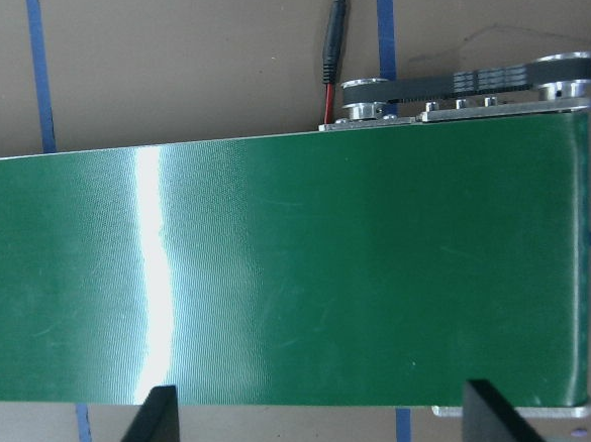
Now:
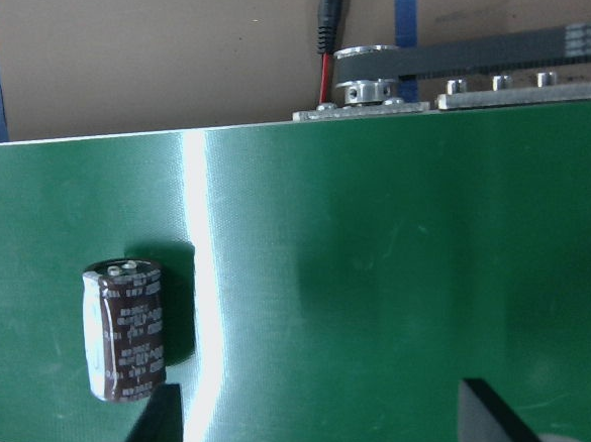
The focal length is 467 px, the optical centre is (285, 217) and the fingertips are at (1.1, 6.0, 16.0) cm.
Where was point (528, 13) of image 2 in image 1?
[474, 56]
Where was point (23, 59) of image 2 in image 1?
[73, 85]
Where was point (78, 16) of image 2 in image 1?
[123, 52]
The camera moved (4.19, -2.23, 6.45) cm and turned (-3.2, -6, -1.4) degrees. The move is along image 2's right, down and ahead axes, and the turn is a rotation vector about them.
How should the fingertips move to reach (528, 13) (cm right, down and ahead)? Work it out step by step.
Same point in image 1: (474, 56)
Lens distortion: small
With the camera's turn undone = (474, 56) rotated by (3.2, 6, 1.4) degrees = (543, 23)
Shift in x = 543 − 528 = 15 px
Pixels from centre = 543 − 285 = 258 px
Depth = (focal length × move right − pixels from centre × move ahead) ÷ shift = (467 × 4.19 − 258 × 6.45) ÷ 15 = (1956.73 − 1664.1) ÷ 15 = 292.63 ÷ 15 = 19.5 cm
Right of the camera = (x − centre x) × depth ÷ focal length = (528 − 285) × 19.5 ÷ 467 = 10.1 cm
Down from the camera = (y − centre y) × depth ÷ focal length = (13 − 217) × 19.5 ÷ 467 = -8.5 cm
From the fingertips = (right, down, depth) − fingertips = (10.1, -8.5, 19.5) − (1.1, 6.0, 16.0) = (9.0, -14.5, 3.5) cm
Between the fingers? no
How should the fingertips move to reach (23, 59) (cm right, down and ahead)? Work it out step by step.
Same point in image 1: (73, 85)
Lens distortion: small
With the camera's turn undone = (73, 85) rotated by (3.2, 6, 1.4) degrees = (130, 58)
Shift in x = 130 − 23 = 107 px
Pixels from centre = 130 − 285 = -155 px
Depth = (focal length × move right − pixels from centre × move ahead) ÷ shift = (467 × 4.19 − (-155) × 6.45) ÷ 107 = (1956.73 − (-999.75)) ÷ 107 = 2956.48 ÷ 107 = 27.6 cm
Right of the camera = (x − centre x) × depth ÷ focal length = (23 − 285) × 27.6 ÷ 467 = -15.5 cm
Down from the camera = (y − centre y) × depth ÷ focal length = (59 − 217) × 27.6 ÷ 467 = -9.3 cm
From the fingertips = (right, down, depth) − fingertips = (-15.5, -9.3, 27.6) − (1.1, 6.0, 16.0) = (-16.6, -15.3, 11.6) cm
Between the fingers? no
